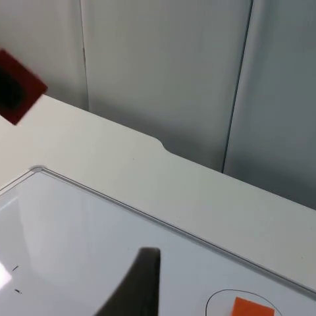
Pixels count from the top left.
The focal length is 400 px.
If you measured straight from the red cube seen at (21, 82) to the surface at (107, 104) with a ruler, what would you get?
=> 64.5 centimetres.
Tell me how far into the scene the red cube seen at (21, 82) sits, measured from the camera.
=> 36.2 centimetres.
How far is the surface at (109, 90) to the wall seen at (170, 79)?
=> 18.8 centimetres.
Depth check: which is nearer the camera, the wall seen at (170, 79) or the surface at (237, 53)?
=> The surface at (237, 53).
I need to know which of the surface at (201, 240) and the surface at (136, 282) is farther from the camera.
=> The surface at (201, 240).
which one closer to camera, the surface at (193, 282) or the surface at (109, 90)?
=> The surface at (193, 282).
Not the pixel distance, the real one: how far is the surface at (237, 53) from the surface at (193, 282)?
=> 41.4 centimetres.
the depth at the surface at (106, 23)?
=> 87.5 centimetres.
